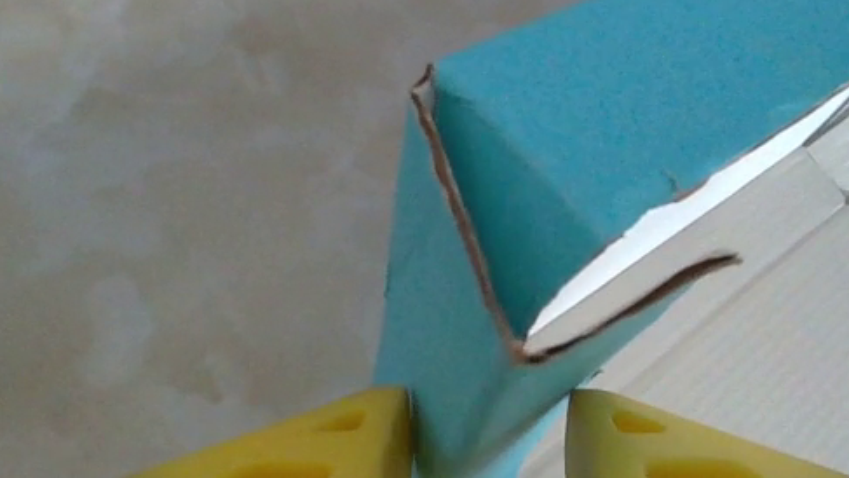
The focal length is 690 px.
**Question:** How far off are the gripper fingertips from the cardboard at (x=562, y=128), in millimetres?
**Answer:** 49 millimetres.

